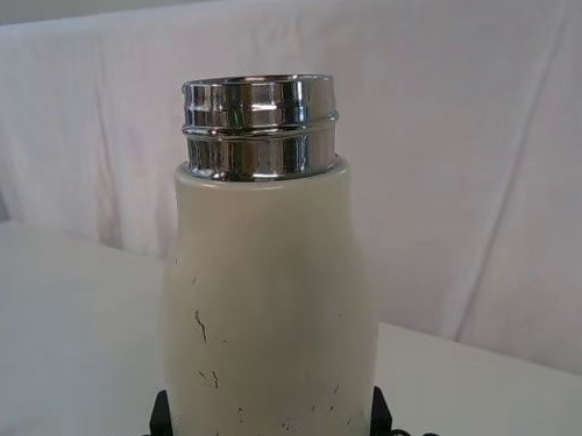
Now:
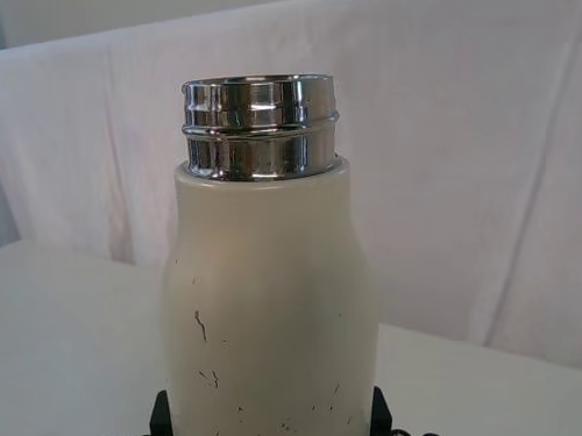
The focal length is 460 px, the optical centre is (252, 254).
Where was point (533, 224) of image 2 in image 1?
[505, 226]
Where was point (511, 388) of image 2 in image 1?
[475, 380]
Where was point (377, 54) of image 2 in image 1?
[364, 53]
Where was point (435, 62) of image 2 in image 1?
[419, 64]
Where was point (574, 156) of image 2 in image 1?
[546, 162]
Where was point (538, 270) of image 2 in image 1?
[508, 269]
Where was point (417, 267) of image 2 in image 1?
[395, 262]
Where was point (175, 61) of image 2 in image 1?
[166, 49]
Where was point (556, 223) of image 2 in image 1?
[527, 225]
